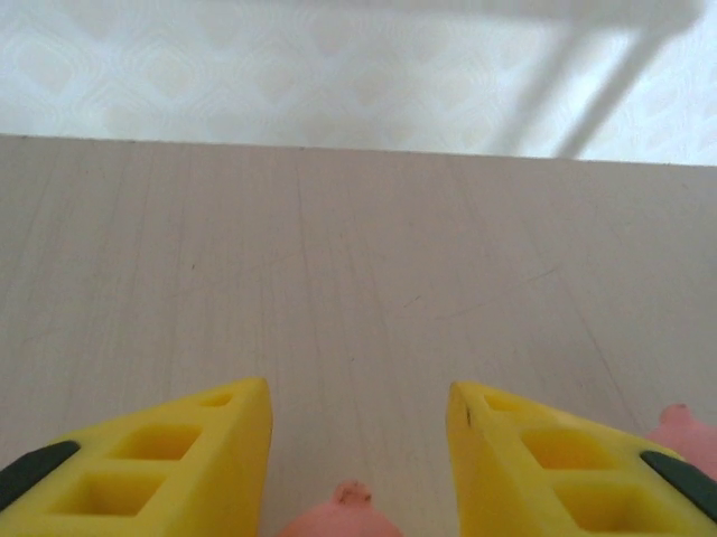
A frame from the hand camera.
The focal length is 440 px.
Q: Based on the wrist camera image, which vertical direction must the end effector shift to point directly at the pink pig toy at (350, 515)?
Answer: down
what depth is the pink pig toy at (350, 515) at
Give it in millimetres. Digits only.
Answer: 96
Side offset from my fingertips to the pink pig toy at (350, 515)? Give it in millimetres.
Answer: 2 left
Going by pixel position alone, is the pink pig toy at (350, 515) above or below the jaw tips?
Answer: below
